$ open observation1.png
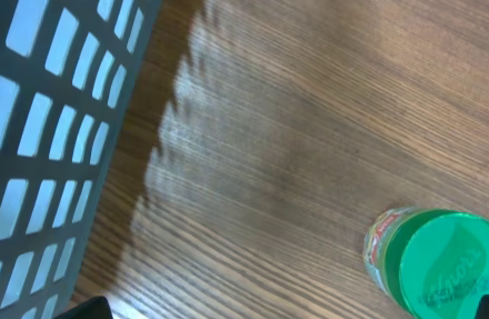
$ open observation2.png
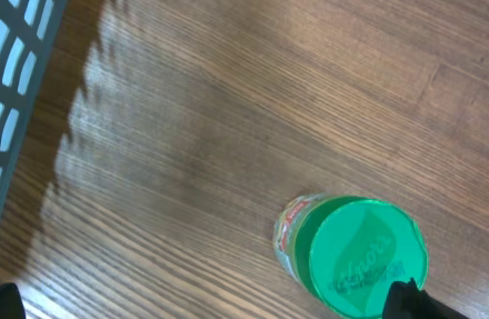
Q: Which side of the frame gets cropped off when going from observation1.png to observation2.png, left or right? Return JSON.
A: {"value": "left"}
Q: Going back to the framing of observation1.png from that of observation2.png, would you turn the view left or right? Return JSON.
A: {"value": "left"}
